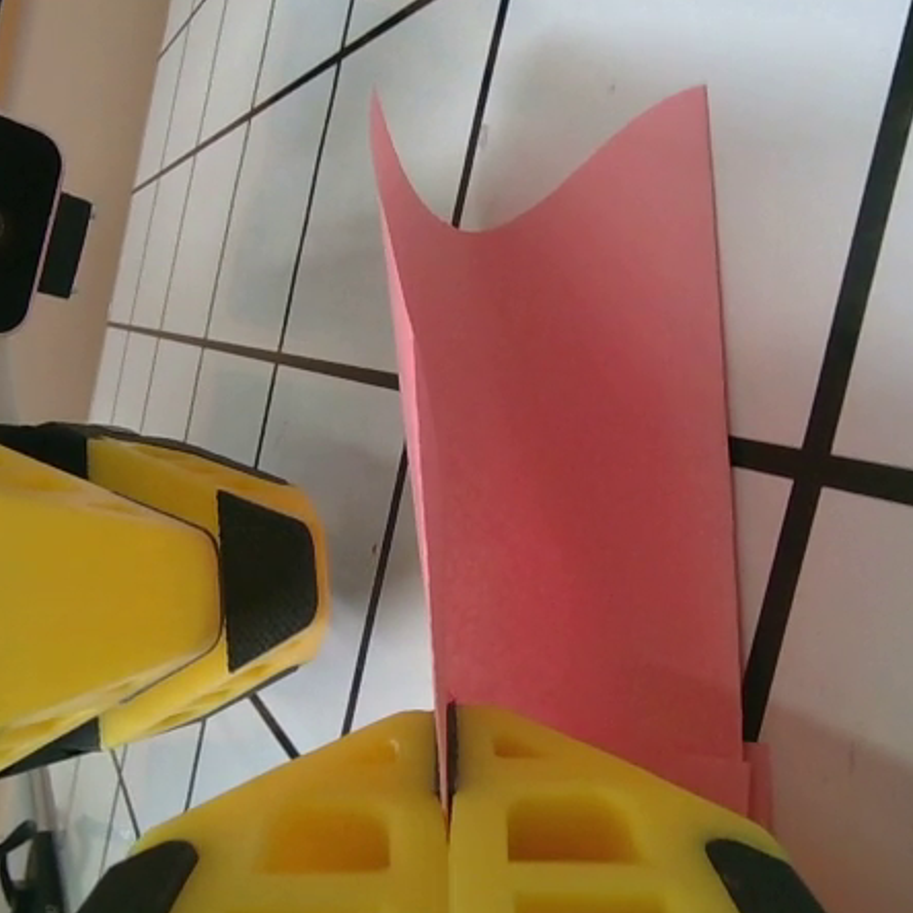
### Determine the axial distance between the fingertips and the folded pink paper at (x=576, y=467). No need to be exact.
5 cm

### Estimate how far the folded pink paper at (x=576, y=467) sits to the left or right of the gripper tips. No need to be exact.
2 cm to the right

